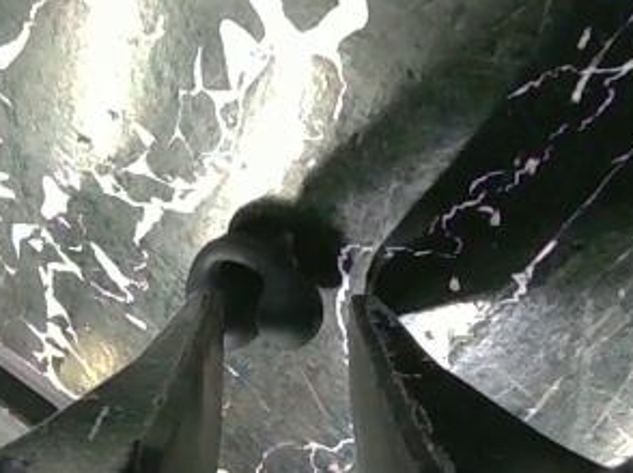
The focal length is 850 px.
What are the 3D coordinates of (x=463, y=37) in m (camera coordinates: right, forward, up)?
(0.019, 0.107, 0.025)

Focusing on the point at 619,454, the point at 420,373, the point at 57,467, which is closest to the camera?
the point at 57,467

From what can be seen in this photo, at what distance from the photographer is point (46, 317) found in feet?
0.738

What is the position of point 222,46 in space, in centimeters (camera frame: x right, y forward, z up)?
(-1.5, 12.9, 3.0)

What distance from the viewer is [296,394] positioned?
0.185 m

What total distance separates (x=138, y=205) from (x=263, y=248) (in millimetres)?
33

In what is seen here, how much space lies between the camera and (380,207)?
135 mm

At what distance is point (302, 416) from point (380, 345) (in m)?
0.081

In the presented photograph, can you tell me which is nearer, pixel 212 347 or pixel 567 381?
pixel 212 347

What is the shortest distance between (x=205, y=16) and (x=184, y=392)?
6.0 centimetres

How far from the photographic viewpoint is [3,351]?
25.9cm

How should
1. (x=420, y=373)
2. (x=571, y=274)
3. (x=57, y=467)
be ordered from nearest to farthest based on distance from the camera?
(x=57, y=467)
(x=420, y=373)
(x=571, y=274)

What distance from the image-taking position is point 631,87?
0.328 feet

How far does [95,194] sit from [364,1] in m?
0.086

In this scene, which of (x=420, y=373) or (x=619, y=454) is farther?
(x=619, y=454)

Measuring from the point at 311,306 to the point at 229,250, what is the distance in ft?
0.058

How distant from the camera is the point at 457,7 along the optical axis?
10.5cm

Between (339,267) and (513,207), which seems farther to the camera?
(339,267)

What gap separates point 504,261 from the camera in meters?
0.128

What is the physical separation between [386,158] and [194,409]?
48 millimetres

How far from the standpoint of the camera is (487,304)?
13.6 cm

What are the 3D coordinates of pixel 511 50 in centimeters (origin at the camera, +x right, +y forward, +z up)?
(2.4, 10.5, 2.3)

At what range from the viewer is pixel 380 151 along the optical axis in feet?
0.417
